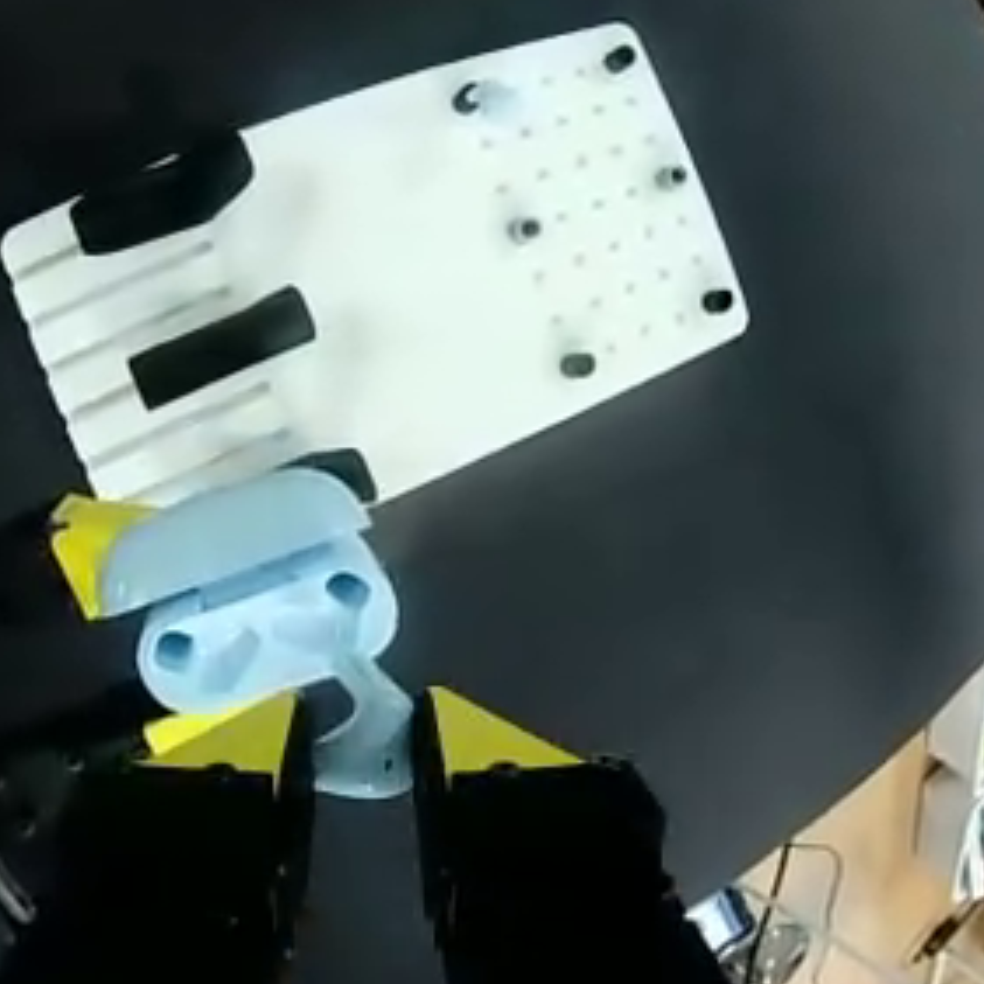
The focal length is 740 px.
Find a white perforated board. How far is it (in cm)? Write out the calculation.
Position in the image: (386, 208)
Edge pixels: (305, 110), (452, 470)
Span in pixels = sqrt((452 - 305)^2 + (470 - 110)^2) = 389 px
Physical span ≈ 15.8 cm
Distance from the camera = focal length * physical span / span in pixels = 740 * 15.8 / 389 = 30.1 cm
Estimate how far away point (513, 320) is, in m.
0.30
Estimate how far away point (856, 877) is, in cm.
128.3
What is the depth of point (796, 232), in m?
0.34
